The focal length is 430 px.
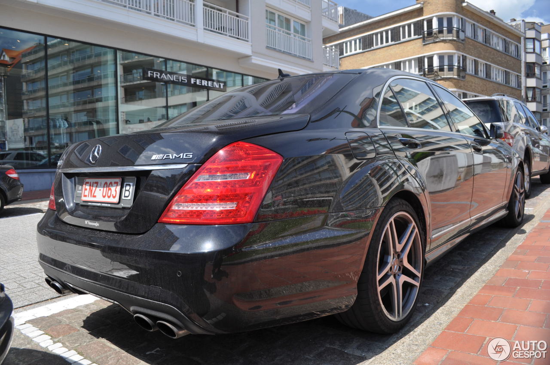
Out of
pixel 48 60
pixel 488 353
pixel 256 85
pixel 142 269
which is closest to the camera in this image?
pixel 142 269

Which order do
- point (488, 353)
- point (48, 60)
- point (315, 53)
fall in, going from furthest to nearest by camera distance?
point (315, 53) > point (48, 60) > point (488, 353)

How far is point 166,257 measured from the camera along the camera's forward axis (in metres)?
1.79

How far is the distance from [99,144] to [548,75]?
84201 mm

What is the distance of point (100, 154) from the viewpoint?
2.25m

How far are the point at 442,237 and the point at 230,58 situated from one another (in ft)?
50.4

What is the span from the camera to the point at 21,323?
281 centimetres

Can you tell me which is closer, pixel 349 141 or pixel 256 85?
pixel 349 141

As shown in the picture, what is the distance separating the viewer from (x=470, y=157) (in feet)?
11.7

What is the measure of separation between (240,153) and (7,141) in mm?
12199

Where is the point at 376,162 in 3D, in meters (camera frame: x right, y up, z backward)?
(0.55, 0.11, -2.36)

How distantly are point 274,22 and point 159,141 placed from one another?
18572mm

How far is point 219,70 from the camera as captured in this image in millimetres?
16891

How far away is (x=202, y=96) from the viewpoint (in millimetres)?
16531

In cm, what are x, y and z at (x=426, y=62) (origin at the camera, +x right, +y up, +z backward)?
(1452, 1152, -4147)

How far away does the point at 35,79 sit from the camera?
12.1 metres

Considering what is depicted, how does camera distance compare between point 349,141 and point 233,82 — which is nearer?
point 349,141

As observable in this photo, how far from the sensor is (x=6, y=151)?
462 inches

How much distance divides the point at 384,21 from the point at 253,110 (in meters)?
47.7

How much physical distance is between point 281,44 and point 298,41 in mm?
1476

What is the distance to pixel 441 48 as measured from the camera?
132 ft

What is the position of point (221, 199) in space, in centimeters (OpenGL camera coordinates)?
(-22, -7, -180)

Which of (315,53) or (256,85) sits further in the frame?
(315,53)
